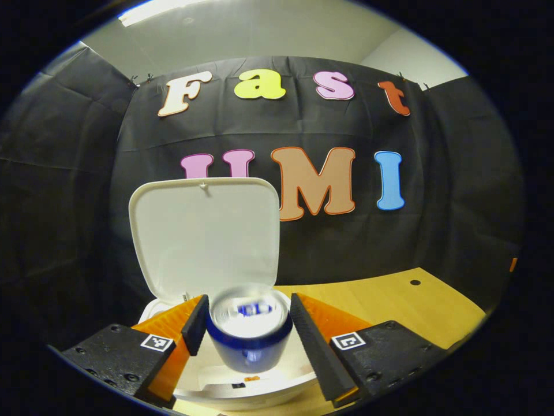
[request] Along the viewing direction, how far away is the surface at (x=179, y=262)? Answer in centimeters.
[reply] 20.6 cm
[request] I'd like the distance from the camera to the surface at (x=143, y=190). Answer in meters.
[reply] 0.177 m
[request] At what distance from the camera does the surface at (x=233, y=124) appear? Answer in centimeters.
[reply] 63.7 cm
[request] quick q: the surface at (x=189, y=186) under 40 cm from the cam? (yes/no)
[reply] Yes
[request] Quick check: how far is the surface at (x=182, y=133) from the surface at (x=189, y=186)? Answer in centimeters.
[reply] 61.9 cm
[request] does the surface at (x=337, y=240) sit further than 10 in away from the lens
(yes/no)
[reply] Yes
